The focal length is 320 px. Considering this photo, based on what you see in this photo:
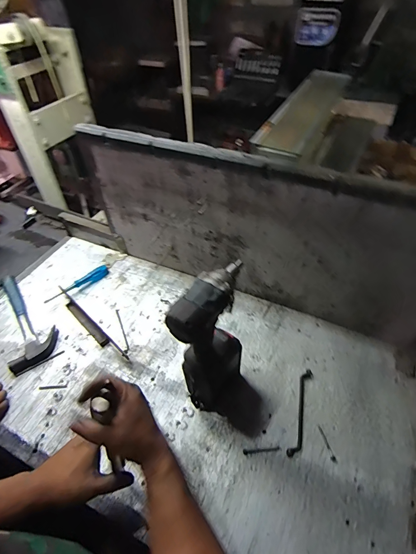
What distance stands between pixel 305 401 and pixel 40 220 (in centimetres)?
111.8

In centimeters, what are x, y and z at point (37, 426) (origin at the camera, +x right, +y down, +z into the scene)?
(-36.1, 31.7, 68.9)

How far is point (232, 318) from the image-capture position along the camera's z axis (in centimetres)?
85.9

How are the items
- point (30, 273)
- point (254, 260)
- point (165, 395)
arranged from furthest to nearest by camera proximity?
point (30, 273), point (254, 260), point (165, 395)

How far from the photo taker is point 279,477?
61.1 cm

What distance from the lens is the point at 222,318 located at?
2.835ft

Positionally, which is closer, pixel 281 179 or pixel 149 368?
pixel 281 179

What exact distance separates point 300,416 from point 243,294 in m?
0.35

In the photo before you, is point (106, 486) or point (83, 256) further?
point (83, 256)

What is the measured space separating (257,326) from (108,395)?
1.607ft

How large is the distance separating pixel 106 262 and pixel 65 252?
163 mm

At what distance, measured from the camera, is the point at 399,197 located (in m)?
0.54

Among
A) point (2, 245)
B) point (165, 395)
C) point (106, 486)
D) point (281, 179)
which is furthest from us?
point (2, 245)

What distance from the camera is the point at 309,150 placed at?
924mm

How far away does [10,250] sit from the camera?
44.24 inches

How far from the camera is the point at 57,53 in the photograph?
1224 mm

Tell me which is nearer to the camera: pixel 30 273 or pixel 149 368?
pixel 149 368

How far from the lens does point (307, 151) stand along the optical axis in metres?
0.92

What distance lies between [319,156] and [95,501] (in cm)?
99.8

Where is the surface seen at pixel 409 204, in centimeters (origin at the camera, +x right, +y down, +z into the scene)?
(33.5, -12.1, 54.0)

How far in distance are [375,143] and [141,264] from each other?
1368 millimetres

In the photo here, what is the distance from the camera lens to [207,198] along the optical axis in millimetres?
732

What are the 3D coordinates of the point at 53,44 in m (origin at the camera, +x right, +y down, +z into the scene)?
(-0.570, -0.855, 1.196)
